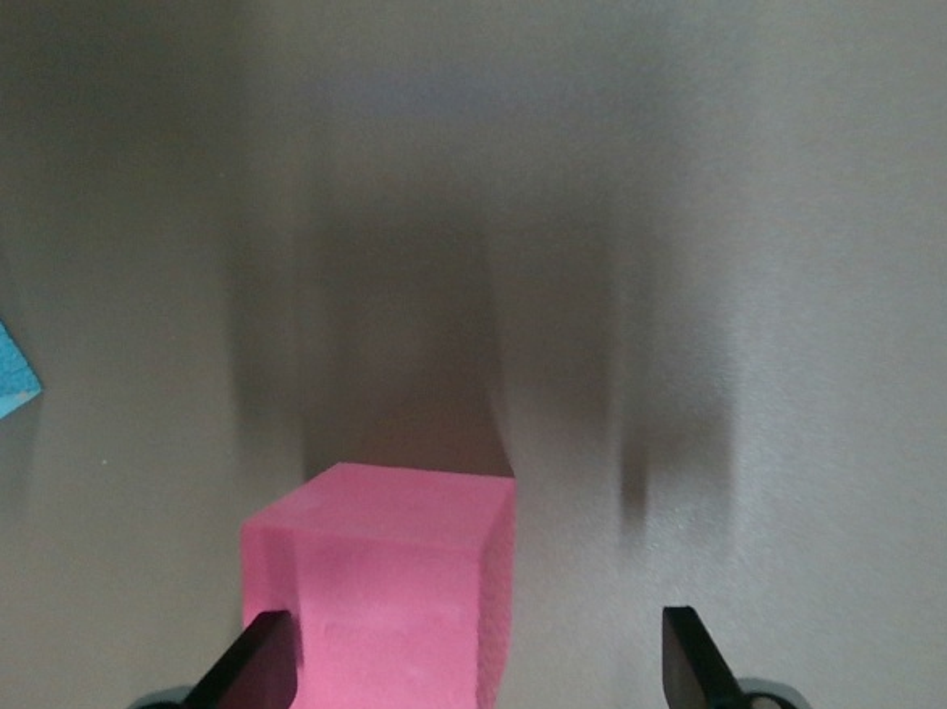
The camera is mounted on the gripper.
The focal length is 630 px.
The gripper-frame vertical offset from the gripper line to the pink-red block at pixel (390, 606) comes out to twelve millimetres up.
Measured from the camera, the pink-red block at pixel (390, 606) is one hundred forty-four millimetres away.
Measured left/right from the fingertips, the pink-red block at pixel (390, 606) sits twenty millimetres to the left.
